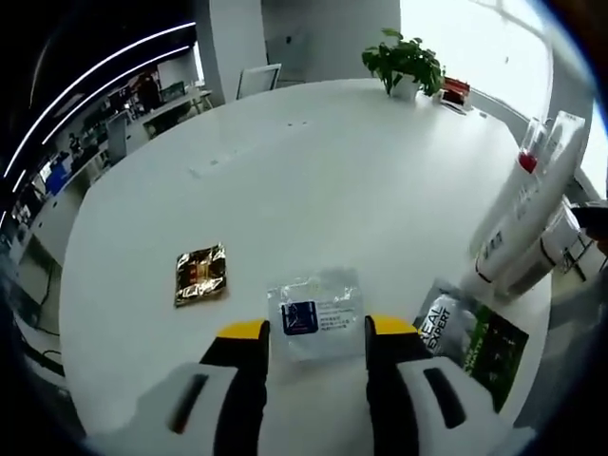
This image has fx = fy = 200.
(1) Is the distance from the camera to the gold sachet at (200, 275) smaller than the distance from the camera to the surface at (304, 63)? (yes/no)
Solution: yes
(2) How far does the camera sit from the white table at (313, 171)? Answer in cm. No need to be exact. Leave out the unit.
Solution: 29
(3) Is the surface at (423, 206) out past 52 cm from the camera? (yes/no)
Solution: no
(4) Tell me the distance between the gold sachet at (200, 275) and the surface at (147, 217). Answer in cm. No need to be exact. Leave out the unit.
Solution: 19
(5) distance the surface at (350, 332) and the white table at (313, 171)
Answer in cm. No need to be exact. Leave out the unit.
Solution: 23
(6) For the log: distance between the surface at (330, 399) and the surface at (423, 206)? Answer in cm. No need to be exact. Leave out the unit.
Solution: 24
